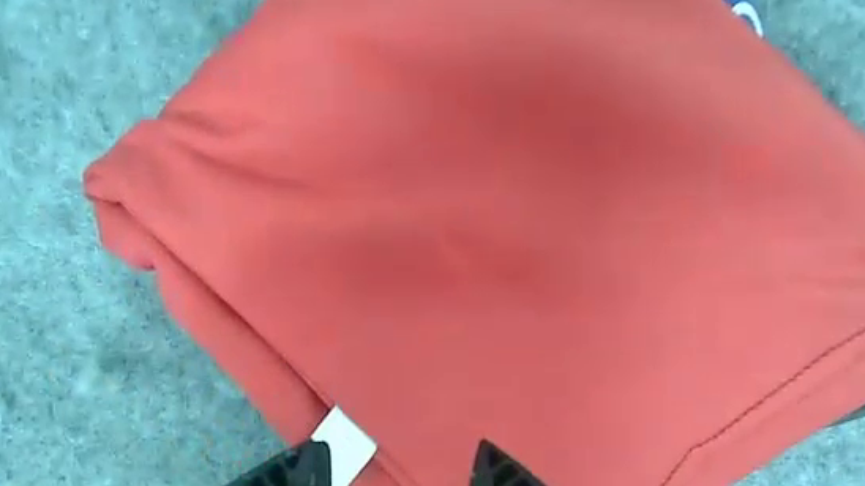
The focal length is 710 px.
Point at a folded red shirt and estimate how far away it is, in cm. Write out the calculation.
Location: (494, 237)
Edge pixels: (291, 444), (754, 34)
Span in pixels = sqrt((754 - 291)**2 + (444 - 34)**2) = 618 px
Real span ~ 14.1 cm
Distance from the camera = focal length * real span / span in pixels = 710 * 14.1 / 618 = 16.2 cm
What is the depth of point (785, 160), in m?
0.16
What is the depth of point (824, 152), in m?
0.16
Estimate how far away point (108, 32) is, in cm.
20.4
